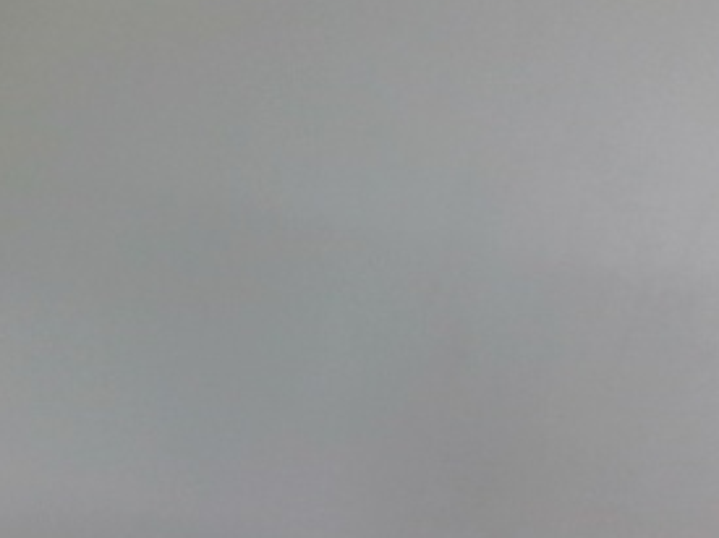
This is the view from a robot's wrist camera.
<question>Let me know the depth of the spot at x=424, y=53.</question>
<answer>Approximately 21.6cm</answer>
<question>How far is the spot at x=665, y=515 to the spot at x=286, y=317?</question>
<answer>Approximately 7.5cm</answer>
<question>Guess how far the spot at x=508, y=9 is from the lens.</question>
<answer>Approximately 21.5cm</answer>
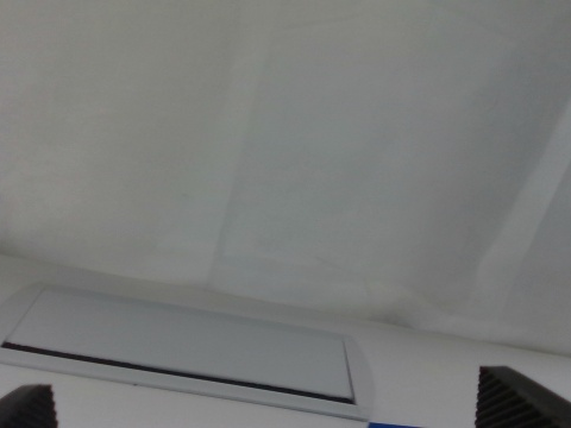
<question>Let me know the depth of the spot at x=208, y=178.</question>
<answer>Approximately 52.7cm</answer>
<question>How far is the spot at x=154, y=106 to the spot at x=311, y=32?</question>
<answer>Approximately 15.7cm</answer>
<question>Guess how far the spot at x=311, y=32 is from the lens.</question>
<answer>Approximately 46.6cm</answer>
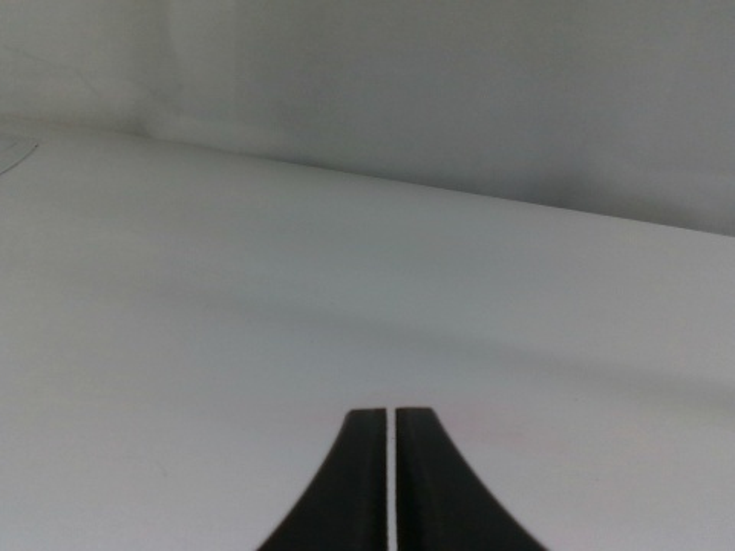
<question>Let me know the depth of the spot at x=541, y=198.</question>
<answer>Approximately 57.6cm</answer>
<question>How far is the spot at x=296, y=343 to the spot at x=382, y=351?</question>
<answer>Approximately 5.0cm</answer>
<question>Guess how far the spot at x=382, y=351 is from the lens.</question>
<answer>Approximately 40.1cm</answer>
